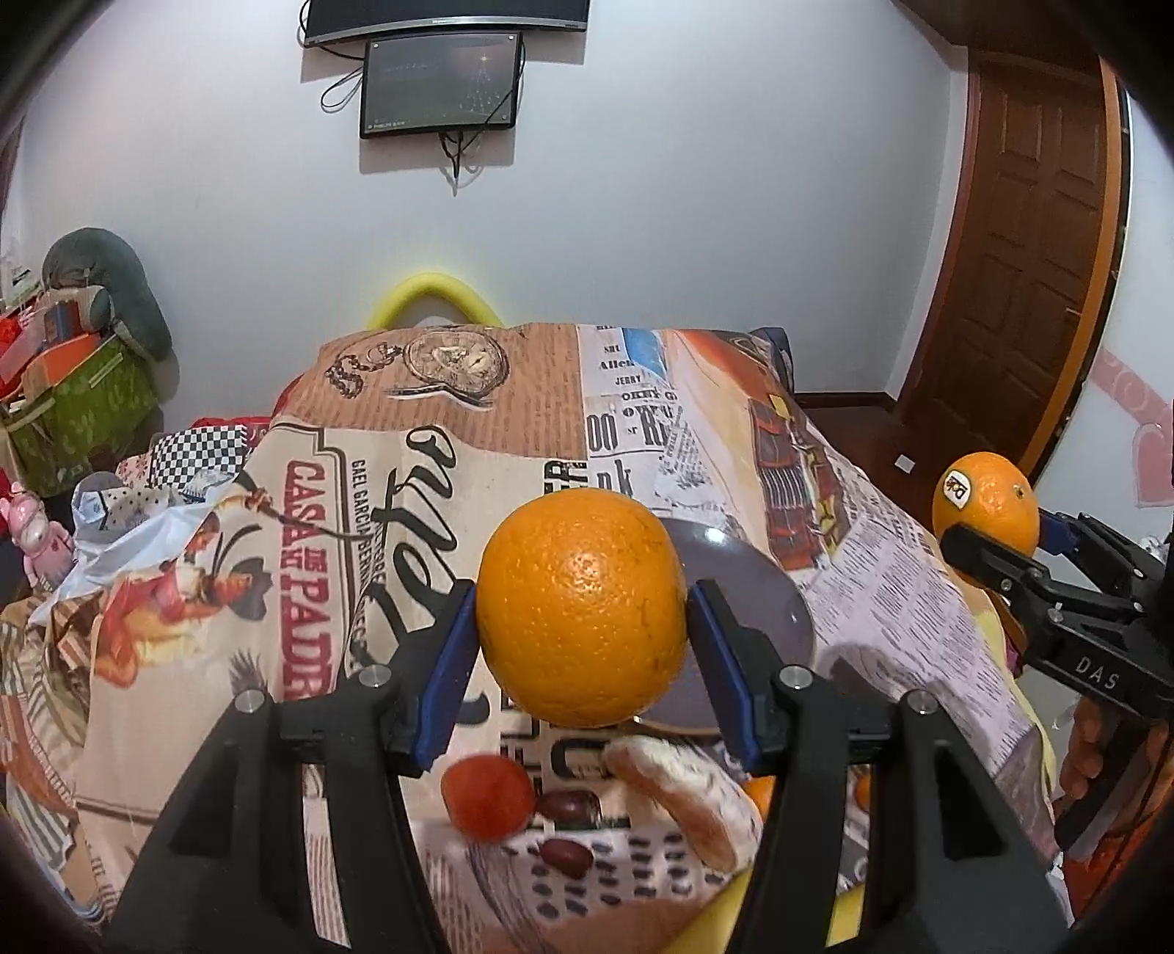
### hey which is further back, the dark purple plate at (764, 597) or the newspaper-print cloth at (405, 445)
the newspaper-print cloth

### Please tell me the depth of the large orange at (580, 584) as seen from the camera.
0.099 metres

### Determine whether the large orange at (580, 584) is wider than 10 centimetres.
nope

